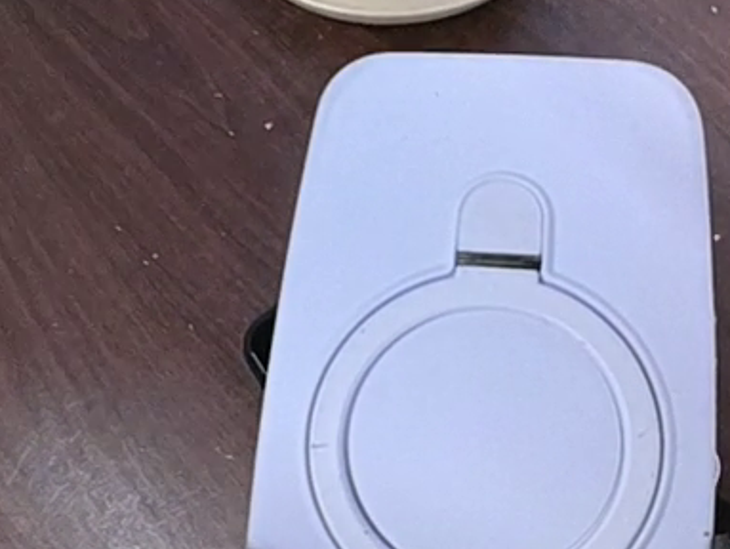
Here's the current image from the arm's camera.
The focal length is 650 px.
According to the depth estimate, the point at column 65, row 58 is 37.9 centimetres from the camera.
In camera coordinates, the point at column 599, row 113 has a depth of 10.6 centimetres.
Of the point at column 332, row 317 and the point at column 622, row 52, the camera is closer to the point at column 332, row 317.
